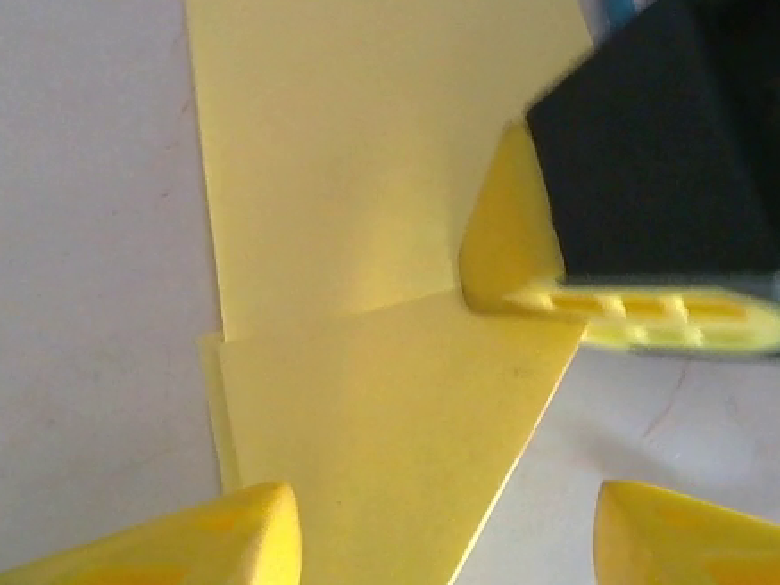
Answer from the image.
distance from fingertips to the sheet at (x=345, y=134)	11 cm.
